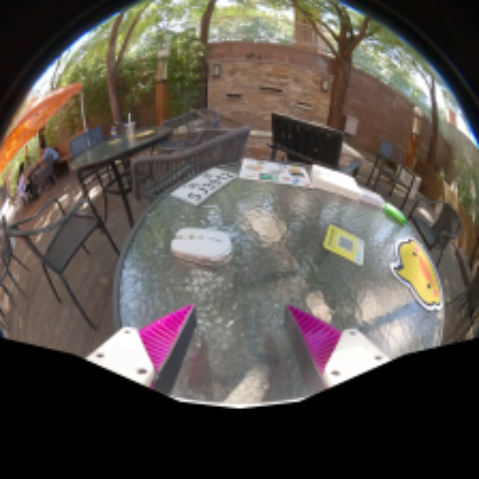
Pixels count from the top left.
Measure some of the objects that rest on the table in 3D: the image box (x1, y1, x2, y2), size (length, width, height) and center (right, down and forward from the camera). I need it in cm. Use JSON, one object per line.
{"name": "white computer mouse", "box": [171, 229, 233, 263], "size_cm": [9.3, 5.2, 2.4], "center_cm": [-5.9, 1.2, 28.7]}

